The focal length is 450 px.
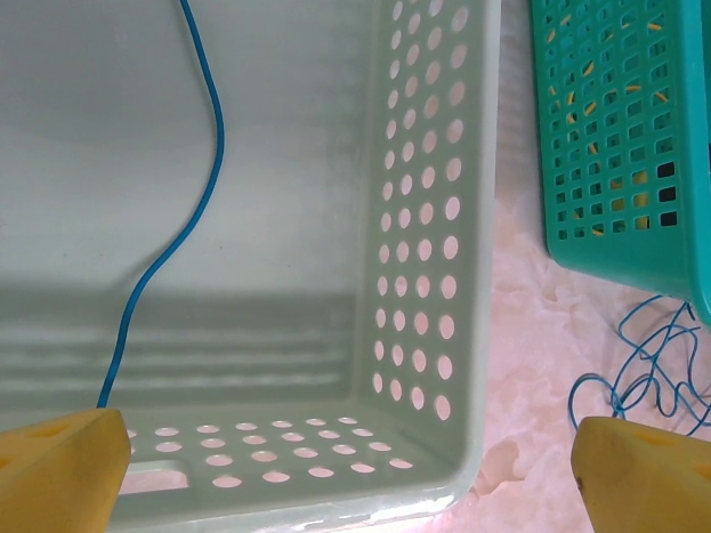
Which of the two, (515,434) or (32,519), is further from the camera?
(515,434)

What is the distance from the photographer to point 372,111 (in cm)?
22.8

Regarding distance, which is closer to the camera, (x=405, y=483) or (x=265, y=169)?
(x=405, y=483)

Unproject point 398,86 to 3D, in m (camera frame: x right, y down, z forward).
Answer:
(0.020, -0.084, 0.209)

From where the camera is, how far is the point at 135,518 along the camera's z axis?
0.107 meters

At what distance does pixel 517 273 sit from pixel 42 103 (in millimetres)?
250

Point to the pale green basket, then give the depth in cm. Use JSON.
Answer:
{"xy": [481, 166], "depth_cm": 15.8}

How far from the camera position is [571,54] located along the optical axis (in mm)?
247

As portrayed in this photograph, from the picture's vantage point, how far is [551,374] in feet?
0.919

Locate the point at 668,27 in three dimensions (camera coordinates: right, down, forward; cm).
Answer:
(12.6, -9.6, 18.3)

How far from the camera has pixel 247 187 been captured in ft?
0.662

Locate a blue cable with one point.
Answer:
[220, 143]

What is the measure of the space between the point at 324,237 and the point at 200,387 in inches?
3.44

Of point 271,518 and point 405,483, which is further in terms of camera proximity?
point 405,483

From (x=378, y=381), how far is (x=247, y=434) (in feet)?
0.207

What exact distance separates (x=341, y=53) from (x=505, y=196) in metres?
0.124

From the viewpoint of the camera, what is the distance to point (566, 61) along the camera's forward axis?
0.822ft

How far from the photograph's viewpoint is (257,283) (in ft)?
0.662

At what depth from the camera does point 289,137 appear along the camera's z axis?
21.1cm
